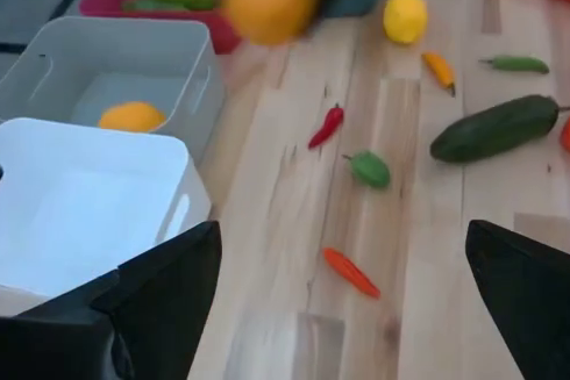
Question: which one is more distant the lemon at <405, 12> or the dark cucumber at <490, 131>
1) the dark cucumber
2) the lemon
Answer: 2)

